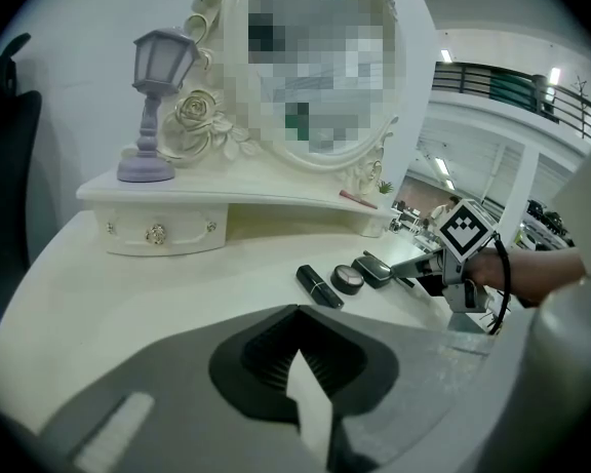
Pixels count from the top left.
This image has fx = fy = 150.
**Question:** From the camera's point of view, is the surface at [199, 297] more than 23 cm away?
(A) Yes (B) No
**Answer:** (B) No

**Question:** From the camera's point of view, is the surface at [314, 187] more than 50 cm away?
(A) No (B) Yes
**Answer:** (A) No

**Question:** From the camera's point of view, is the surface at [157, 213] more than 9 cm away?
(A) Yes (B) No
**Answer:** (A) Yes

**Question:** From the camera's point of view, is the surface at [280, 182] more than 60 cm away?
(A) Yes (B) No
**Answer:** (B) No

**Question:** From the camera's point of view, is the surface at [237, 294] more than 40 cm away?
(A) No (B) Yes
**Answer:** (A) No

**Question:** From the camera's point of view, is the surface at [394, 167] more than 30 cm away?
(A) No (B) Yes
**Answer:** (B) Yes

